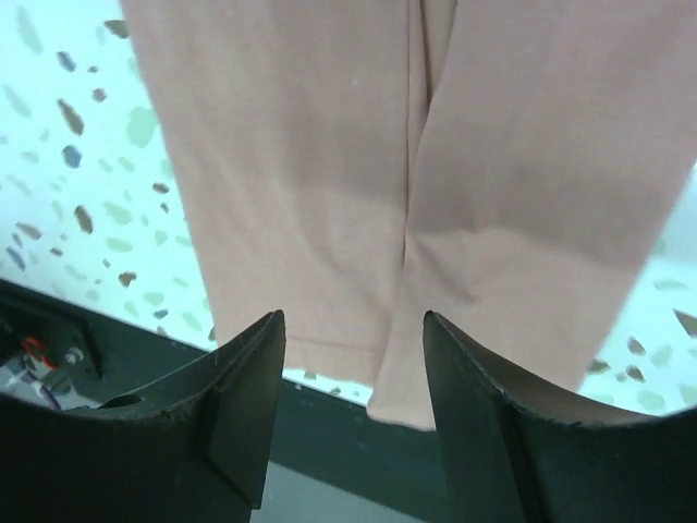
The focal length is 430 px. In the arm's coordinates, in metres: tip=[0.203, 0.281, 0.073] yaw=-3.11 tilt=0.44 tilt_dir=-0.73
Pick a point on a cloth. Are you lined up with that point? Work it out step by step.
Cloth: at (390, 160)
Where the gripper would land: (402, 228)
Gap right in the picture ≈ -0.006 m
Gap up in the picture ≈ 0.032 m
Picture right, in the arm's axes = (cos(yaw), sin(yaw)) = (cos(-3.11), sin(-3.11)) = (-1.000, -0.032)
Picture up, in the arm's axes = (-sin(yaw), cos(yaw)) = (0.032, -1.000)
Move = gap right × picture right + gap up × picture up = -0.006 × (-1.000, -0.032) + 0.032 × (0.032, -1.000) = (0.007, -0.032) m
New position = tip + move = (0.203, 0.281) + (0.007, -0.032) = (0.210, 0.249) m
Length of the move = √(0.007² + (-0.032)²) = 0.033 m
Lined up (within 0.02 m)? 0.033 ≥ 0.02, so no
